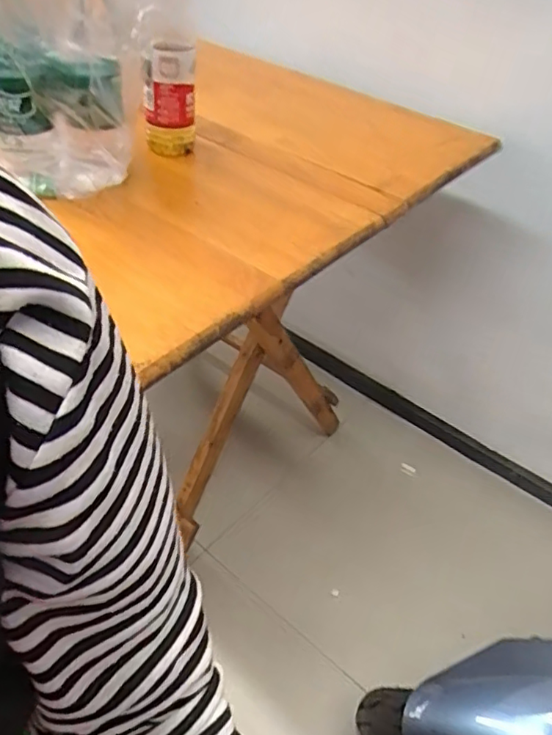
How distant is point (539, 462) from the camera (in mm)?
1273

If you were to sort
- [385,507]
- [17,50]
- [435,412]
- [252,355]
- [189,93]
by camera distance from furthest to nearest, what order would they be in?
1. [435,412]
2. [385,507]
3. [252,355]
4. [189,93]
5. [17,50]

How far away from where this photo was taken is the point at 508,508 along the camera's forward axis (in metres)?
1.25

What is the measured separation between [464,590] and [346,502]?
0.28 meters

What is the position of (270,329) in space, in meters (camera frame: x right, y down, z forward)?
(-0.008, -0.055, 0.841)

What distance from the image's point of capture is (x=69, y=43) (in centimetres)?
52.1

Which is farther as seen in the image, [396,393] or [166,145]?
[396,393]

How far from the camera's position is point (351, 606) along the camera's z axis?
105.8 centimetres

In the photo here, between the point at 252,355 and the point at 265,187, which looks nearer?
the point at 265,187

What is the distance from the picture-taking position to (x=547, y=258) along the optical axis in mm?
957

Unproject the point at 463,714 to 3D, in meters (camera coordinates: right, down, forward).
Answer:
(0.206, 0.381, 0.633)

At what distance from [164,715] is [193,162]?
0.61 metres

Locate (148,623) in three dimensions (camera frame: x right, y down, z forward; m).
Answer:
(-0.060, 0.121, 0.273)

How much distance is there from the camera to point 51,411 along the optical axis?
0.18 meters

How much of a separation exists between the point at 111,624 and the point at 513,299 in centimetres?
100.9

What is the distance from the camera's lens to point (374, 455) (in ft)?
4.36

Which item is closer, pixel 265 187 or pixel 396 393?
pixel 265 187

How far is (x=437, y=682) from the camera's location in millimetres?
682

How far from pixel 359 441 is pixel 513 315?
45.0 cm

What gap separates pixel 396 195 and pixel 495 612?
77.9 cm

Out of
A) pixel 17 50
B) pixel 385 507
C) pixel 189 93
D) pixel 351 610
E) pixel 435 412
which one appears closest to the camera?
pixel 17 50

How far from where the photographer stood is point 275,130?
83.1 centimetres

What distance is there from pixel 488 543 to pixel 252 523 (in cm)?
48.2
